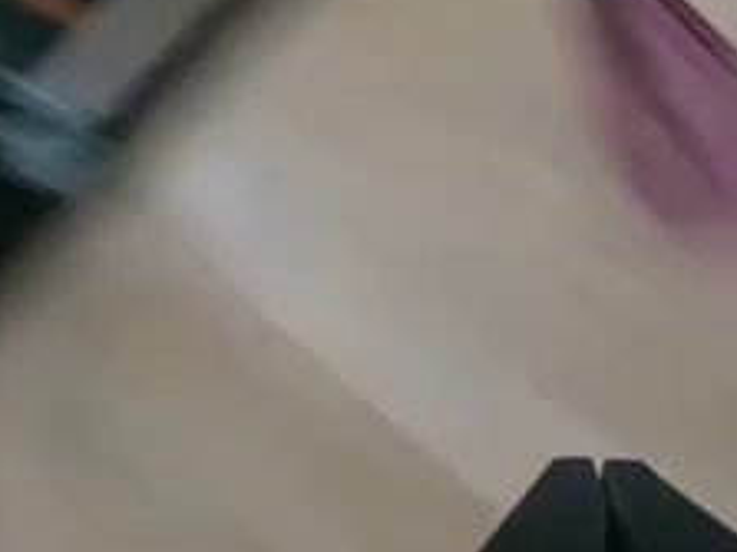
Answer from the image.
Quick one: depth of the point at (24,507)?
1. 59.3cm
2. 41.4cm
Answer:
1. 59.3cm
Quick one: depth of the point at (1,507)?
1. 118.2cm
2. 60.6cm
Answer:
2. 60.6cm
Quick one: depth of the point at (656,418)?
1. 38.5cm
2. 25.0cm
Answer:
1. 38.5cm
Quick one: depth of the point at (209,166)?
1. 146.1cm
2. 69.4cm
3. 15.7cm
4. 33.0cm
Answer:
2. 69.4cm
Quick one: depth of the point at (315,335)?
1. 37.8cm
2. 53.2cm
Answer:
2. 53.2cm
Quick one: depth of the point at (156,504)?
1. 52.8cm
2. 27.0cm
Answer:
1. 52.8cm
